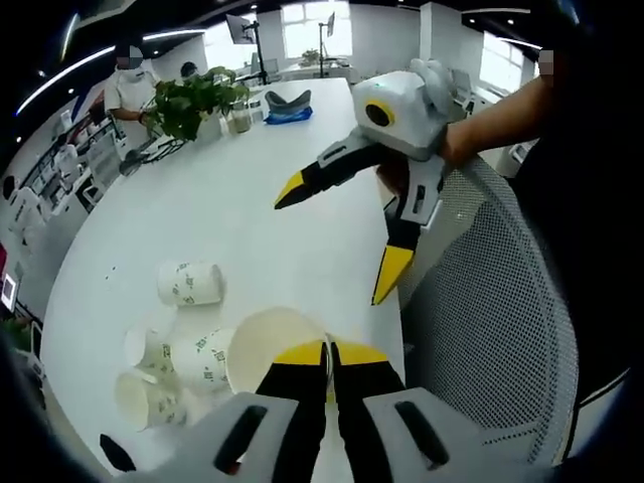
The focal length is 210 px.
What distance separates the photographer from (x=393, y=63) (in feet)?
10.899

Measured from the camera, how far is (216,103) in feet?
1.825

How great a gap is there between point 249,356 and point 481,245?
10.70 inches

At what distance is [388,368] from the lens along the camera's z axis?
7.4cm

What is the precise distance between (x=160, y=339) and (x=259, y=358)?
17.3 cm

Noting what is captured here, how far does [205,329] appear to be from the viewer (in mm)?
245

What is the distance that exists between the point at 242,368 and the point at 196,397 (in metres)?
0.183

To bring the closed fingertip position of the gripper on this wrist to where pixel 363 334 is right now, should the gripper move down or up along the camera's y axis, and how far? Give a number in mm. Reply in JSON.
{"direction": "down", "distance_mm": 64}

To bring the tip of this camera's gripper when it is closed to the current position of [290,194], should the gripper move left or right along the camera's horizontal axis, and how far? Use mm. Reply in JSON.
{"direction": "left", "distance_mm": 37}

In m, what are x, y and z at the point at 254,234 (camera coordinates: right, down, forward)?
(-0.123, -0.010, 0.349)

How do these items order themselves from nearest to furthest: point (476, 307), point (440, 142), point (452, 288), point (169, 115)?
point (440, 142) < point (476, 307) < point (452, 288) < point (169, 115)

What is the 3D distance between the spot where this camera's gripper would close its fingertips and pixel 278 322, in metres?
0.029

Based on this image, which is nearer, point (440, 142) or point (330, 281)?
point (440, 142)

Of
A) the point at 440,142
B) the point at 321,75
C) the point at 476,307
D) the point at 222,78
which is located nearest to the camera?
the point at 440,142

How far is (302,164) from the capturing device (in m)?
0.482

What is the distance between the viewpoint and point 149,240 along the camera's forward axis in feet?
1.173

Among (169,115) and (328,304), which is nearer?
(328,304)

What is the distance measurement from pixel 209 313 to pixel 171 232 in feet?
0.752

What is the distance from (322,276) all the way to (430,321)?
6.88 inches

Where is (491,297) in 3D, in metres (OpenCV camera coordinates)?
(0.185, 0.064, 0.180)

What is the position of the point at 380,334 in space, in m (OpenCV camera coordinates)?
(0.066, 0.115, 0.238)

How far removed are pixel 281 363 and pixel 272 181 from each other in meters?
0.418

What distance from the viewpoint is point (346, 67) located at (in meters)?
2.373

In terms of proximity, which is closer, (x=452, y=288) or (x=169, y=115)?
(x=452, y=288)

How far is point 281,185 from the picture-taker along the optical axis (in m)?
0.431

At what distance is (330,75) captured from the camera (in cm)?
247.8

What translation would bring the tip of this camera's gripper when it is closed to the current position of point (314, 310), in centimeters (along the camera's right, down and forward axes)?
(-1.3, 3.9, 13.9)
